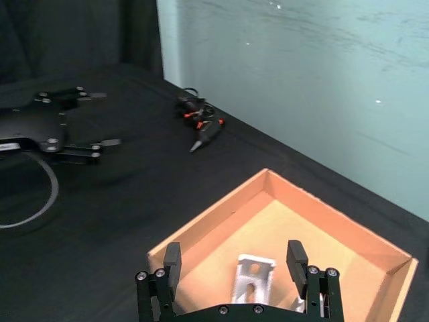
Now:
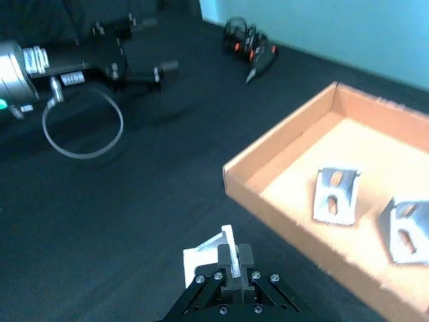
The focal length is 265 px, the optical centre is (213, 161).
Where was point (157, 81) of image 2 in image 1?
[95, 156]
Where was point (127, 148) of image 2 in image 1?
[59, 214]
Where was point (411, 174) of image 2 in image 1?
[323, 261]
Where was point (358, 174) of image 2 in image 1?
[272, 268]
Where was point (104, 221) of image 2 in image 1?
[14, 303]
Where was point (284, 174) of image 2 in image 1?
[211, 255]
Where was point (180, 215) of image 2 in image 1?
[101, 297]
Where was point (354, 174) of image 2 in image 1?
[269, 267]
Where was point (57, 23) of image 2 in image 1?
[11, 60]
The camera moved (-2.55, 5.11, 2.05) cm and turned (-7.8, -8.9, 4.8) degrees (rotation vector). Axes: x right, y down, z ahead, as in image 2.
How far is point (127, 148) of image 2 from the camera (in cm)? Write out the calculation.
Same point in image 1: (59, 214)
Lens distortion: small
With the camera's turn undone = (59, 214) rotated by (7.8, 8.9, -4.8) degrees = (115, 185)
Parallax in y = 185 - 148 = 37 px
Pixels from centre = 185 - 161 = 24 px
Depth = (focal length * move down - pixels from centre * move ahead) / parallax = (265 * 5.11 - 24 * 2.05) / 37 = (1354.15 - 49.2) / 37 = 1304.95 / 37 = 35.3 cm
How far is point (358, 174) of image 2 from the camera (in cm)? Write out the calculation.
Same point in image 1: (272, 268)
Lens distortion: small
With the camera's turn undone = (272, 268) rotated by (7.8, 8.9, -4.8) degrees = (321, 225)
Parallax in y = 225 - 174 = 51 px
Pixels from centre = 225 - 161 = 64 px
Depth = (focal length * move down - pixels from centre * move ahead) / parallax = (265 * 5.11 - 64 * 2.05) / 51 = (1354.15 - 131.2) / 51 = 1222.95 / 51 = 24.0 cm
